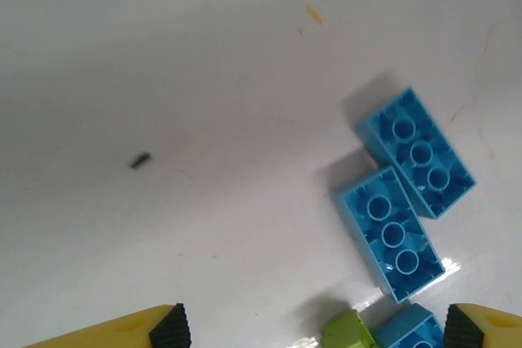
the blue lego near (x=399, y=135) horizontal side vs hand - right
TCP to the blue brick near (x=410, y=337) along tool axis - 7.7 centimetres
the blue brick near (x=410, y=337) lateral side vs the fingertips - right
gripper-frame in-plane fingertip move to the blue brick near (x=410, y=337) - right by 5.2 centimetres and down by 9.1 centimetres
